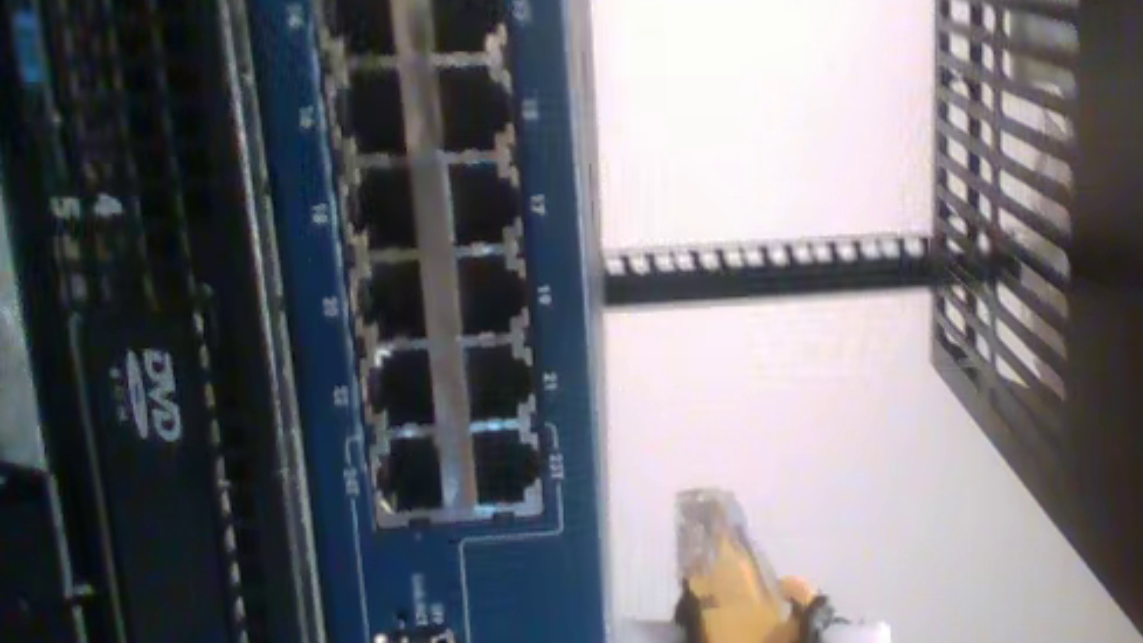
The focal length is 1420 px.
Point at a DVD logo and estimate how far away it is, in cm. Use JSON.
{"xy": [148, 372], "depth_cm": 19.9}
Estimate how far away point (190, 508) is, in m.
0.205
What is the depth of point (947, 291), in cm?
63.1
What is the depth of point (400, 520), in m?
0.222
